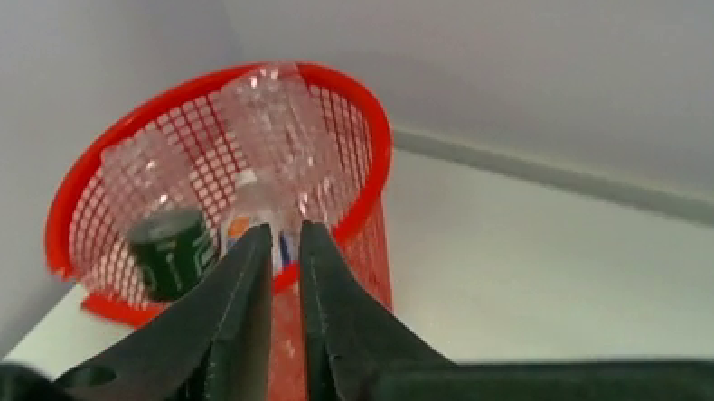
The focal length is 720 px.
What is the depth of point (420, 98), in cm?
78.0
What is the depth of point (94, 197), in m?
0.545
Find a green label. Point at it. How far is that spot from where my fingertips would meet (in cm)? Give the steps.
Where the fingertips would meet: pixel (285, 242), depth ≈ 14.9 cm
Green label: pixel (169, 250), depth ≈ 52.7 cm
Forward = object depth - fingertip depth = 52.7 - 14.9 = 37.8 cm
Right of the fingertips ≈ -9.9 cm
Down from the fingertips ≈ 5.5 cm
Straight-line distance = √(forward² + right² + down²) = √(37.8² + (-9.9)² + 5.5²) = 39.5 cm
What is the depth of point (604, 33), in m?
0.599
